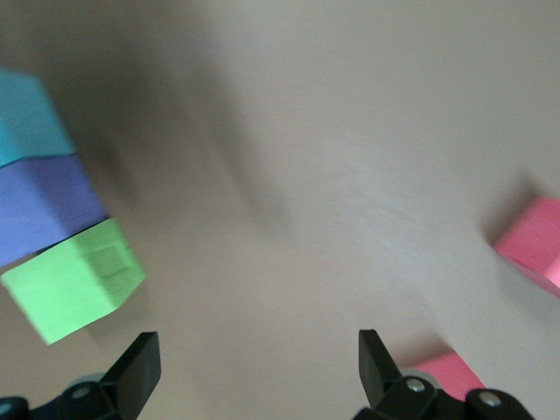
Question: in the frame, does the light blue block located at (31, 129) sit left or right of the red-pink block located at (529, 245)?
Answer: Left.

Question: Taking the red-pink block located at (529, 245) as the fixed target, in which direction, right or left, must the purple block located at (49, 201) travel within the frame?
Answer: Right.

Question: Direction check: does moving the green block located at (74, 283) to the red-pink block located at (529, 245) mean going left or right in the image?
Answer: Right.

